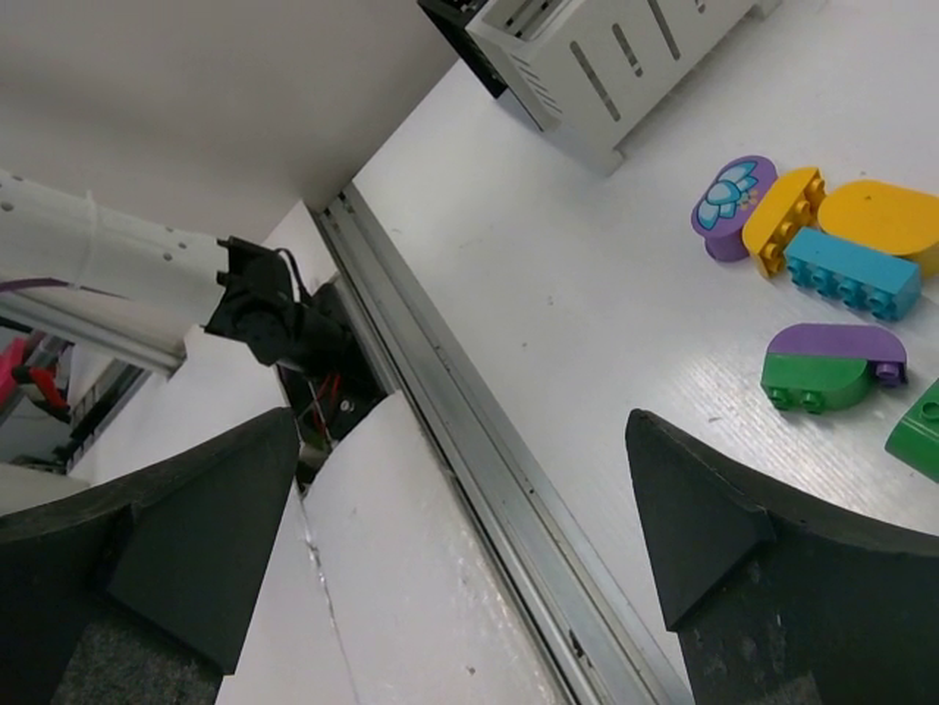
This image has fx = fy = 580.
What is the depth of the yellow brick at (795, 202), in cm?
34.4
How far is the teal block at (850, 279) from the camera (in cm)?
30.5
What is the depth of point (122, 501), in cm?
8.5
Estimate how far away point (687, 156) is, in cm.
43.8
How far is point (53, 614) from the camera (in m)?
0.066
